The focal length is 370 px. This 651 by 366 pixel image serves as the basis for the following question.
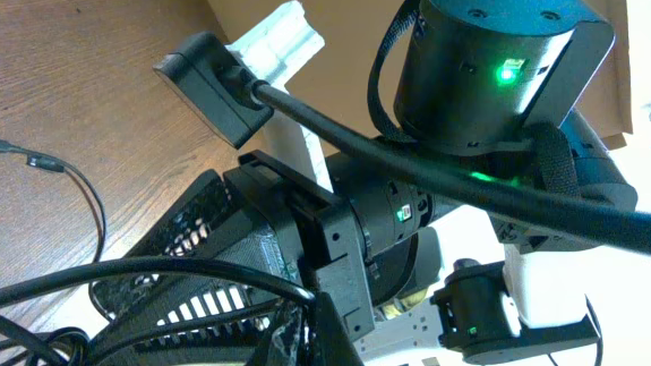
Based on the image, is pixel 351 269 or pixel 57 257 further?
pixel 57 257

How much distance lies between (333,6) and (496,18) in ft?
2.429

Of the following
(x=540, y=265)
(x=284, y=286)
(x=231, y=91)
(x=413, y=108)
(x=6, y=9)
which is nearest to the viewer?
(x=284, y=286)

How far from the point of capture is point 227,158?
2.354 feet

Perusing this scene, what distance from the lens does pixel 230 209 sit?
0.582 ft

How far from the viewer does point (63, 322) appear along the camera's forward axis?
35.1 centimetres

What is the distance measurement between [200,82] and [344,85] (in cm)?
78.8

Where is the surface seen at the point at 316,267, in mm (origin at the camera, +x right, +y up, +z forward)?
(-3, -31, 136)

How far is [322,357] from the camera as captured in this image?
6.2cm

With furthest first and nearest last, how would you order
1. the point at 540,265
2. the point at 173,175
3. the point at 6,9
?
the point at 173,175
the point at 6,9
the point at 540,265

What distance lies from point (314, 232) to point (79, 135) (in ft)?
1.378

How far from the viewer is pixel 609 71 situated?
0.710 m

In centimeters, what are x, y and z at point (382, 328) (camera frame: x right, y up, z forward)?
(7.0, -18.0, 45.9)

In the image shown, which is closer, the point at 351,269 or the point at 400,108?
the point at 351,269

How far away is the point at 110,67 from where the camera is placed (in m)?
0.503

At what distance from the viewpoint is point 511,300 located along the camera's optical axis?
386mm

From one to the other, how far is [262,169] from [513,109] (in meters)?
0.111

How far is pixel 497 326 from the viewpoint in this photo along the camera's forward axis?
0.372 m

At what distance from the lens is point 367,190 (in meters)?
0.169

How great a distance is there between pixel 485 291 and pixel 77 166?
474 millimetres

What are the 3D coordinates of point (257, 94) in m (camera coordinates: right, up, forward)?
(-0.024, 0.031, 0.128)

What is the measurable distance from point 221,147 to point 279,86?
599 mm
